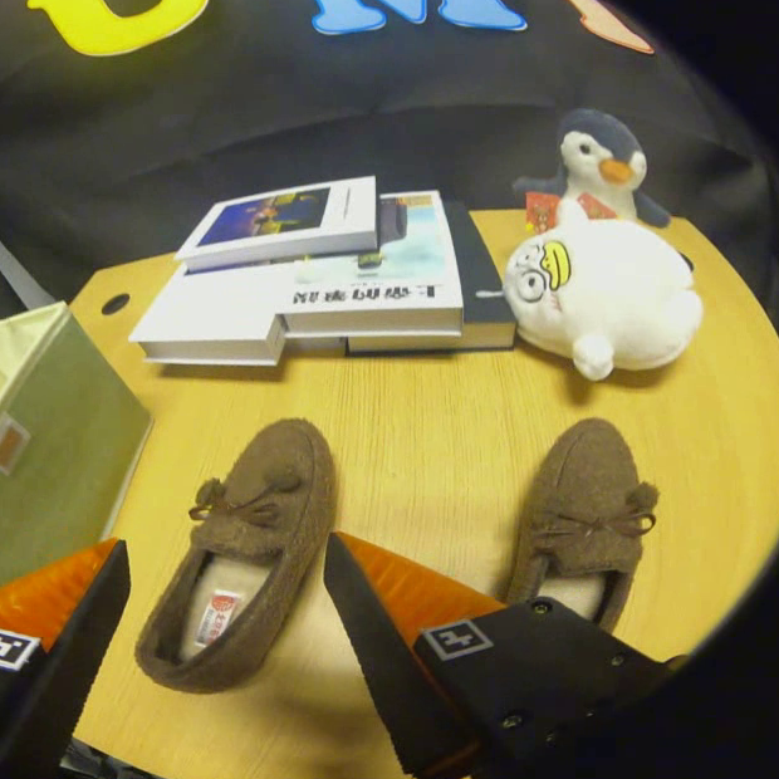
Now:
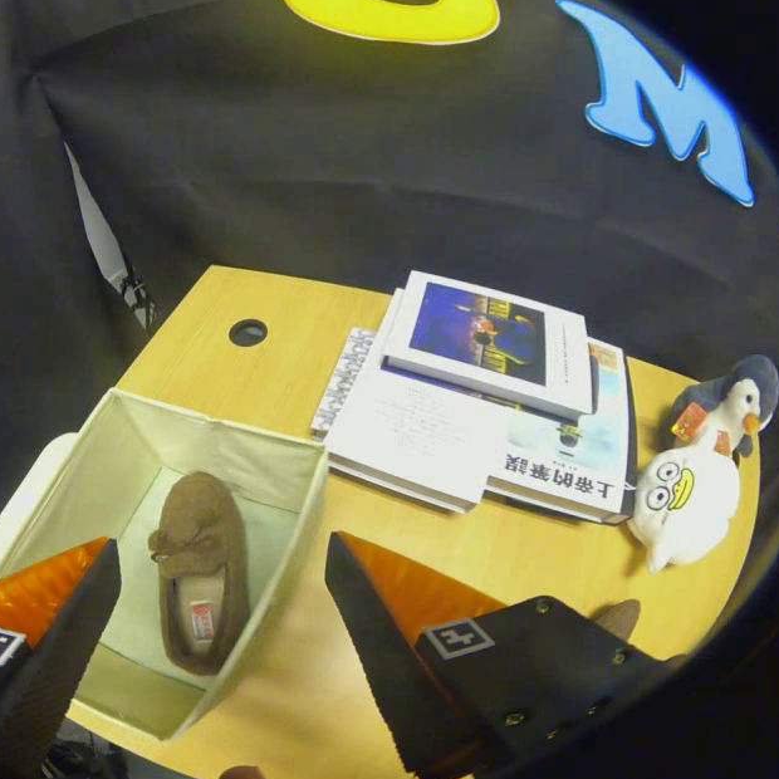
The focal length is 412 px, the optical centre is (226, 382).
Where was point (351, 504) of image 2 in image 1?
[178, 400]
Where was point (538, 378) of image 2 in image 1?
[314, 224]
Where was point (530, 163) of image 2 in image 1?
[291, 86]
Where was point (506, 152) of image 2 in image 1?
[268, 87]
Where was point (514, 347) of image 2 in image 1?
[293, 215]
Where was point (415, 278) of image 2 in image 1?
[215, 207]
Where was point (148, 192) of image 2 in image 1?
[37, 227]
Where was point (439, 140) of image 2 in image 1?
[213, 103]
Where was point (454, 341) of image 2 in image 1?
[236, 230]
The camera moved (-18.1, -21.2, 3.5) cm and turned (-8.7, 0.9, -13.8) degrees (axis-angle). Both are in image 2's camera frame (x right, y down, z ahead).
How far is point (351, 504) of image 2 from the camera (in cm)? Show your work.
Same point in image 1: (178, 400)
Lens distortion: too large to triangulate
Estimated depth ≈ 40.6 cm
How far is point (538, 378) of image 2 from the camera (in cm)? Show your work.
Same point in image 1: (314, 224)
Lens distortion: too large to triangulate
Estimated depth ≈ 33.2 cm
